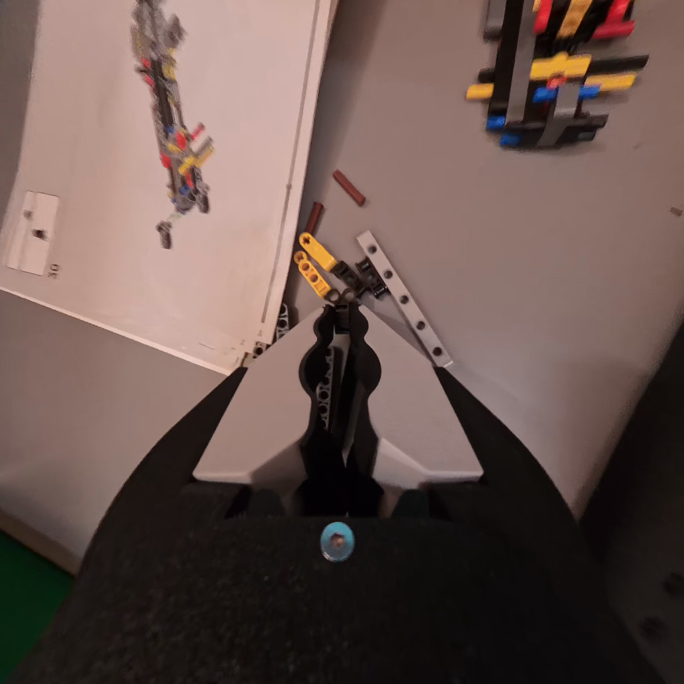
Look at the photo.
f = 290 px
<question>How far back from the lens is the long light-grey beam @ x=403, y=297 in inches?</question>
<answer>Looks like 6 inches.</answer>
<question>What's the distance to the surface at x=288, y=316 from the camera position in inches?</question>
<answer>Roughly 6 inches.</answer>
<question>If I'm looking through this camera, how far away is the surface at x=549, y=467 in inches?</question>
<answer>The camera is 6 inches from the surface at x=549, y=467.</answer>
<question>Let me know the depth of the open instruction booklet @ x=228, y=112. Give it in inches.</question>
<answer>6 inches, roughly.</answer>
